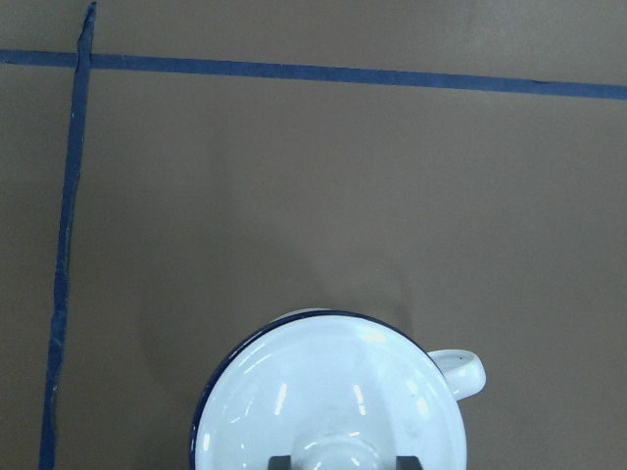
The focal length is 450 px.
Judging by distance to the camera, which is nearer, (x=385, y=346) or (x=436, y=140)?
(x=385, y=346)

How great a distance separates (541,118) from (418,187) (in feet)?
0.313

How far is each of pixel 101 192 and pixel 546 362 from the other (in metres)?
0.304

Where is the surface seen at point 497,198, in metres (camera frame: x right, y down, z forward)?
(0.120, -0.025, 0.298)

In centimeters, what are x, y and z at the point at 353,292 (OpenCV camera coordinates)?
(2.5, 3.5, 29.0)

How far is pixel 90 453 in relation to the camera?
10.91 inches

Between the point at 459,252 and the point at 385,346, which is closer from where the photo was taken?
the point at 385,346

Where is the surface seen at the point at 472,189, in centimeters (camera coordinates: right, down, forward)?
(10.4, -3.1, 29.8)

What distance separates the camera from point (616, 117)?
30.5 cm

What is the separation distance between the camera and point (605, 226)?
0.299 meters

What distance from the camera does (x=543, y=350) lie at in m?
0.292

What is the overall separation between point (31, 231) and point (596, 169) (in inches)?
14.48

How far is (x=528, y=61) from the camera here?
0.305m

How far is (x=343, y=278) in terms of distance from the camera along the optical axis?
290mm

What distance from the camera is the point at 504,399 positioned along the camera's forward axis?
0.947 feet

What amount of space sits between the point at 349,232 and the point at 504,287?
0.106 m

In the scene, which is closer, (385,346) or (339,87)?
(385,346)

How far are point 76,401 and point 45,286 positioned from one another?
7.4cm

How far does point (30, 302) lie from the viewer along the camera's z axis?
28.3cm

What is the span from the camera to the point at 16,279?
283mm

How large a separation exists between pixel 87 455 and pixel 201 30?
10.95 inches
